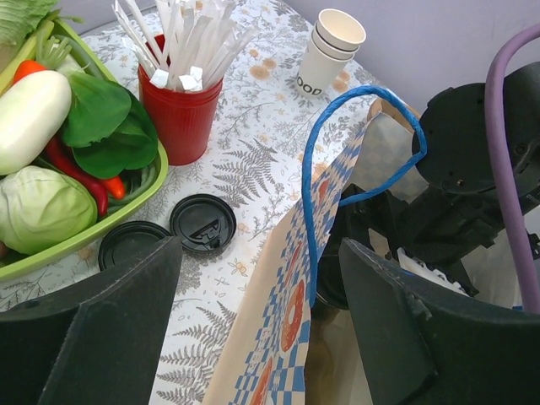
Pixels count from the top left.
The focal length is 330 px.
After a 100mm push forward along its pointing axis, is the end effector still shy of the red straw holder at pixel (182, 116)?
yep

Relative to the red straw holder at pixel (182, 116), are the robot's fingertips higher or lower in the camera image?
lower

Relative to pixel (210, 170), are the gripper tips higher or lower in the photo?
lower

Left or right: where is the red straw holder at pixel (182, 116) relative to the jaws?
left

